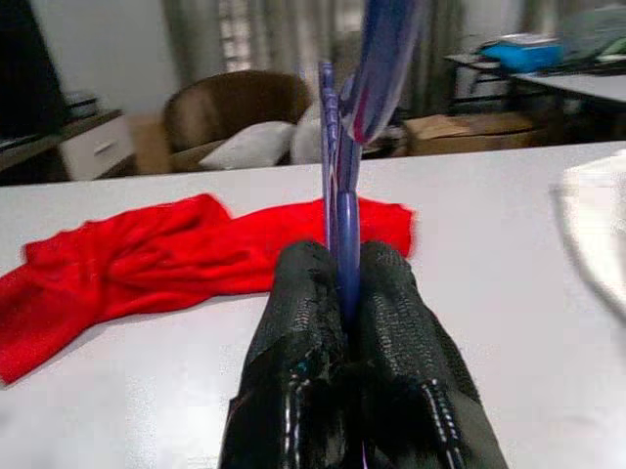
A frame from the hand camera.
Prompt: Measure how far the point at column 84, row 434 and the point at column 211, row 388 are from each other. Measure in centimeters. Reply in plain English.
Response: Going straight from the point at column 84, row 434 to the point at column 211, row 388 covers 8.0 centimeters.

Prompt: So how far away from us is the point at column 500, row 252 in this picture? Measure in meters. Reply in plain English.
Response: In this image, the depth of the point at column 500, row 252 is roughly 0.398 meters.

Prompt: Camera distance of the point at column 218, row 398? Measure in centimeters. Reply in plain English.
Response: The distance between the lens and the point at column 218, row 398 is 26.8 centimeters.

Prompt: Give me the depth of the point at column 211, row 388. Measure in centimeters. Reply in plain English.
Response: The point at column 211, row 388 lies at roughly 27.6 centimeters from the camera.

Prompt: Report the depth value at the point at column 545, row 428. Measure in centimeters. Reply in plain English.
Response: The camera is separated from the point at column 545, row 428 by 23.1 centimeters.

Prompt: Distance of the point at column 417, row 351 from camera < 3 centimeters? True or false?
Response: False

